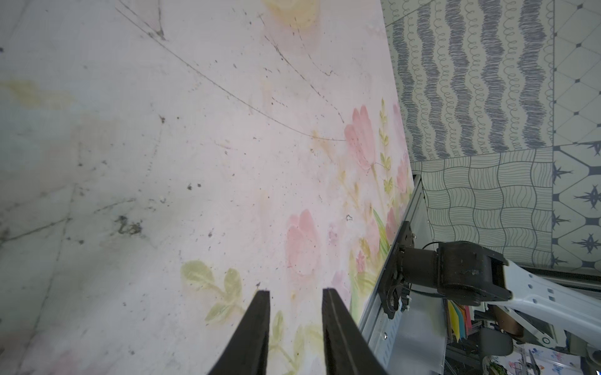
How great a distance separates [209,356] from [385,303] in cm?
31.2

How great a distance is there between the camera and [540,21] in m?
0.399

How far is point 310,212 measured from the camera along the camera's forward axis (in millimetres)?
238

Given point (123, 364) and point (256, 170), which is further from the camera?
point (256, 170)

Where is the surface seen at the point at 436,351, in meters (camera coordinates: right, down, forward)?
(0.417, 0.471, 0.623)

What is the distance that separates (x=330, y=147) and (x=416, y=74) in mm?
439

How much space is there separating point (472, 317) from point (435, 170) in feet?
1.832

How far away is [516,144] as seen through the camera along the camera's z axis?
489 mm

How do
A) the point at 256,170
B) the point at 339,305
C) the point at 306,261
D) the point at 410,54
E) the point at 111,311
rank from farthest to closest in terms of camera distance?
the point at 410,54
the point at 306,261
the point at 256,170
the point at 111,311
the point at 339,305

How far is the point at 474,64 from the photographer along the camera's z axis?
47.4 cm

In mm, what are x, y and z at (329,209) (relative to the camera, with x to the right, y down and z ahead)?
(42, 32, 266)

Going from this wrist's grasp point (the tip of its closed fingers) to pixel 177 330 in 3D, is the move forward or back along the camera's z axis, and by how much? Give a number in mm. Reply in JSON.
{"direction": "forward", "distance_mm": 36}

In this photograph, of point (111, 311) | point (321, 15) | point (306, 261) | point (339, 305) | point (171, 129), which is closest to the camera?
point (339, 305)

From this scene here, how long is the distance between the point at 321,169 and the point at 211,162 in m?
0.139

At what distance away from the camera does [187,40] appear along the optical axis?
5.78 inches

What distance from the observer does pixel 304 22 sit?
250 mm

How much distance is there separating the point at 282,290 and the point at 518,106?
2.037 feet

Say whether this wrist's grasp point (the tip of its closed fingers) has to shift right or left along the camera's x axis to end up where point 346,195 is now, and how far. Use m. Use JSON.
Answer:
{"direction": "right", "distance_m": 0.072}

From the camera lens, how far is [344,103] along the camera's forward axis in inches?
12.31

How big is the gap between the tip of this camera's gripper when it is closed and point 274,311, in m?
0.114

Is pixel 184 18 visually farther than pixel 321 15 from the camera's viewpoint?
No

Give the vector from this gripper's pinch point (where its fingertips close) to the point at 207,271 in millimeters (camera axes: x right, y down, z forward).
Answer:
(-63, 8, 53)

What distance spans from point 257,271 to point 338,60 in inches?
11.24

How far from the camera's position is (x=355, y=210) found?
320 mm

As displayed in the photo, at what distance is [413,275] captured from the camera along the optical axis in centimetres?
37.7

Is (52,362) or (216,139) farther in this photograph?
(216,139)

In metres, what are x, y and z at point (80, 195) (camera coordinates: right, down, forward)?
(-0.106, 0.006, 0.104)
